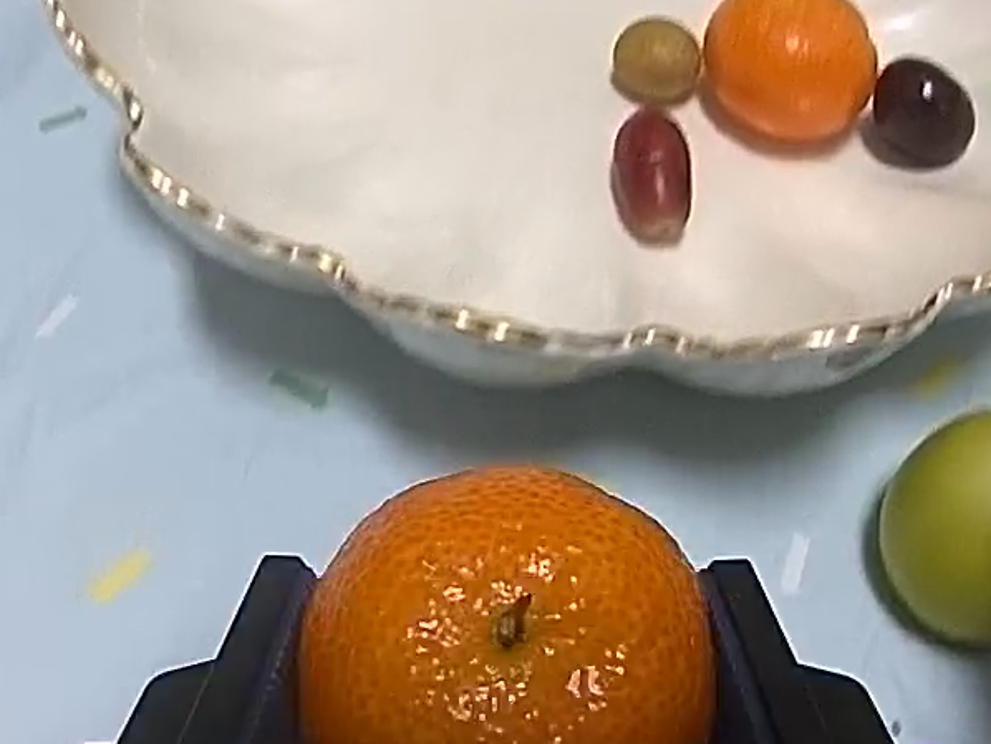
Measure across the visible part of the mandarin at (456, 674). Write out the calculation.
True size ~ 4.2 cm
Edges: (299, 674), (713, 674)
Apparent size = 713 - 299 = 414 px
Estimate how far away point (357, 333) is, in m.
0.237
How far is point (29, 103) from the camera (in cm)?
27.6
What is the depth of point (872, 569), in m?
0.207
